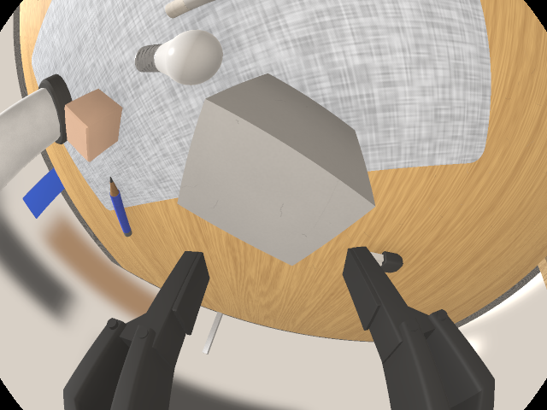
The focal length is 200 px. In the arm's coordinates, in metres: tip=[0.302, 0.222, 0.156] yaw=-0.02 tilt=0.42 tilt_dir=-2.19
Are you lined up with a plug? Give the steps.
Plug: pixel (389, 261)
Spot straight below the gripper: (293, 196)
Error right in the image ≈ 0.089 m
Error up in the image ≈ -0.045 m
Image right, in the arm's axes = (cos(yaw), sin(yaw)) = (cos(-0.02), sin(-0.02)) = (1.000, -0.020)
Image up, in the arm's axes = (-sin(yaw), cos(yaw)) = (0.020, 1.000)
Move = error right · image right + error up · image up = 0.089 · (1.000, -0.020) + (-0.045) · (0.020, 1.000) = (0.088, -0.047) m
Target = tip + move = (0.302, 0.222) + (0.088, -0.047) = (0.390, 0.175) m
Length of the move = √(0.088² + (-0.047)²) = 0.100 m
Lined up (within 0.02 m)? 0.100 ≥ 0.02, so no
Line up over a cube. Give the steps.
Cube: pixel (92, 123)
Spot straight below the gripper: (293, 196)
Error right in the image ≈ -0.138 m
Error up in the image ≈ 0.074 m
Image right, in the arm's axes = (cos(yaw), sin(yaw)) = (cos(-0.02), sin(-0.02)) = (1.000, -0.020)
Image up, in the arm's axes = (-sin(yaw), cos(yaw)) = (0.020, 1.000)
Move = error right · image right + error up · image up = -0.138 · (1.000, -0.020) + 0.074 · (0.020, 1.000) = (-0.137, 0.077) m
Target = tip + move = (0.302, 0.222) + (-0.137, 0.077) = (0.165, 0.299) m
Length of the move = √((-0.137)² + 0.077²) = 0.157 m
Already lined up (within 0.02 m)? 0.157 ≥ 0.02, so no
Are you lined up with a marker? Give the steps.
Marker: pixel (120, 208)
Spot straight below the gripper: (293, 196)
Error right in the image ≈ -0.213 m
Error up in the image ≈ -0.046 m
Image right, in the arm's axes = (cos(yaw), sin(yaw)) = (cos(-0.02), sin(-0.02)) = (1.000, -0.020)
Image up, in the arm's axes = (-sin(yaw), cos(yaw)) = (0.020, 1.000)
Move = error right · image right + error up · image up = -0.213 · (1.000, -0.020) + (-0.046) · (0.020, 1.000) = (-0.214, -0.042) m
Target = tip + move = (0.302, 0.222) + (-0.214, -0.042) = (0.088, 0.180) m
Length of the move = √((-0.214)² + (-0.042)²) = 0.218 m
Lined up (within 0.02 m)? 0.218 ≥ 0.02, so no
